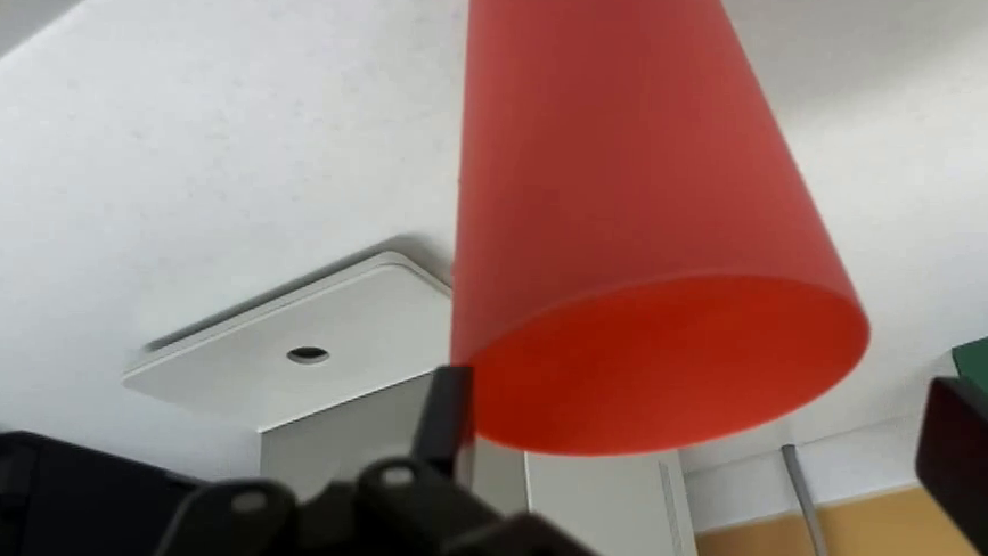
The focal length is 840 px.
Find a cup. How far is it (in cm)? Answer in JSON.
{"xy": [609, 144], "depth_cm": 15.6}
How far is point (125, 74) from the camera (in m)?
0.279
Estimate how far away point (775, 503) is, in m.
0.691
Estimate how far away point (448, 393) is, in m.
0.141
